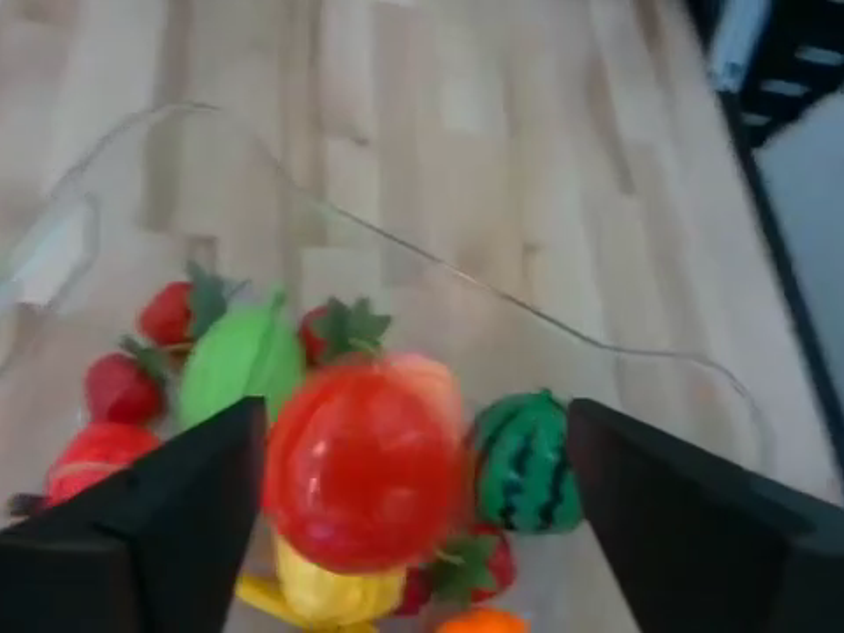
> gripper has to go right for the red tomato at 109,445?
No
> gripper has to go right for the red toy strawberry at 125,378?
No
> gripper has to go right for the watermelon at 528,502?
Yes
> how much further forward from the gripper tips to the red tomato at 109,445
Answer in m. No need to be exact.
Approx. 0.08 m
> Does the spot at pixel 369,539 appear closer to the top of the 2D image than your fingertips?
No
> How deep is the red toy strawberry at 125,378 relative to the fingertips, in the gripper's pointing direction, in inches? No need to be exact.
Approx. 4 in
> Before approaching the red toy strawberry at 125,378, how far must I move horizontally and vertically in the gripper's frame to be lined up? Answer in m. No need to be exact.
0.11 m to the left, 0.04 m down
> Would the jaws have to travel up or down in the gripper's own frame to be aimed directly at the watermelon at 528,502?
Down
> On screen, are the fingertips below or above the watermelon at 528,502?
Above
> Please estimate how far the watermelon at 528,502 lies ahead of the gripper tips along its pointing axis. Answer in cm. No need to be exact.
Approx. 9 cm
